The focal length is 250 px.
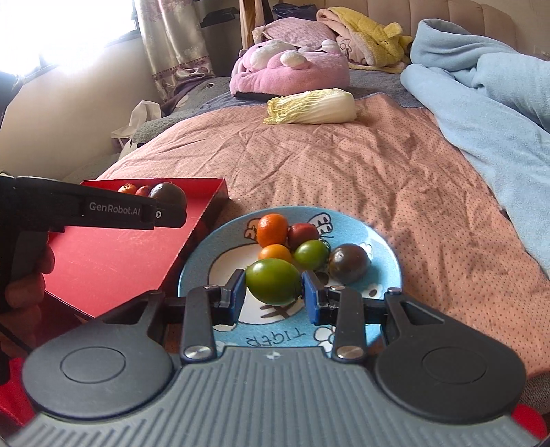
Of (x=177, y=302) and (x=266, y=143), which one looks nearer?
(x=177, y=302)

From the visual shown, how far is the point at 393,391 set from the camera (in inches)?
1.57

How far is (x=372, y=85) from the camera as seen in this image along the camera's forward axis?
0.80m

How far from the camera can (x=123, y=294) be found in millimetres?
242

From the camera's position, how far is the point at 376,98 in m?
0.55

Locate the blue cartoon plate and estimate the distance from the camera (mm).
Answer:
[385, 248], 231 mm

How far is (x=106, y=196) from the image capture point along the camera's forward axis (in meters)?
0.11

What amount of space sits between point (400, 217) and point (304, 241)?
12.4cm

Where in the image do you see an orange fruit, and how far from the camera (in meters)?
(273, 229), 0.264 meters

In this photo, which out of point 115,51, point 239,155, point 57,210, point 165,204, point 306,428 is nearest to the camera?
point 306,428

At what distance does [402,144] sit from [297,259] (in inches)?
12.45

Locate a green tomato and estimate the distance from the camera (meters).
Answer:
(273, 281), 0.129 meters

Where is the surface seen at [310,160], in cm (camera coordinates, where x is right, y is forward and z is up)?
(5.7, 40.2, 8.9)

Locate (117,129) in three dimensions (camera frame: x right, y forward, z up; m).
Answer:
(-0.957, 1.286, 0.526)

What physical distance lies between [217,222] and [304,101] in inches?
13.37

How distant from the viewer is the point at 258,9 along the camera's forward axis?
1.13 metres

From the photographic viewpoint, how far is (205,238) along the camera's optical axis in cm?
29.1

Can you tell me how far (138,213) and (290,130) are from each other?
0.42m

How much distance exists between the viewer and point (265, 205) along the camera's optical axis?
34.2cm

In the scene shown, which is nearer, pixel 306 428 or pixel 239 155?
pixel 306 428
